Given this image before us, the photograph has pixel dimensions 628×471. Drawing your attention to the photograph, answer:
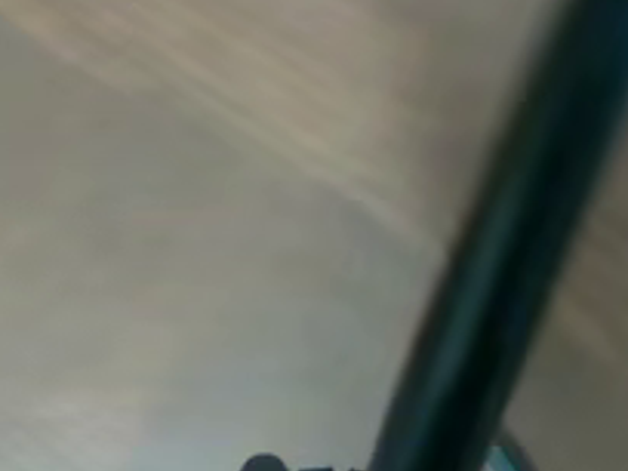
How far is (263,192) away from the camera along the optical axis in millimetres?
397

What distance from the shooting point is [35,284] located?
388 mm

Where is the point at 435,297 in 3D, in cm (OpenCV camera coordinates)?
(4.6, 2.3, 38.3)

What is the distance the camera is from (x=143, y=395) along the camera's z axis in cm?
37.5

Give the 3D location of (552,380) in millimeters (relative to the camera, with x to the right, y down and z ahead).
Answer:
(88, 53, 372)

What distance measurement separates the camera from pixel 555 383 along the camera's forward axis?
0.372m

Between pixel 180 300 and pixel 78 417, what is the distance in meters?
0.056

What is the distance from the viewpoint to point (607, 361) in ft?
1.226

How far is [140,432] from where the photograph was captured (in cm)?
37.1

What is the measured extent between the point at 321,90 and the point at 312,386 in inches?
4.72

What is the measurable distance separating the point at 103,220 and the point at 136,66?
0.221 ft

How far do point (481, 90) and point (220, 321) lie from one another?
141 millimetres

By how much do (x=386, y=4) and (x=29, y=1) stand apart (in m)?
0.152

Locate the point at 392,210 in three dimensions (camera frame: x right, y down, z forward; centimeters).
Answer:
(3.1, -1.0, 39.3)

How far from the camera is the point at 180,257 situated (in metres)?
0.390

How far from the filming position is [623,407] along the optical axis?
0.369 m

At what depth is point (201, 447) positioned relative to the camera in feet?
1.210

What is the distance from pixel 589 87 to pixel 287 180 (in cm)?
13.0
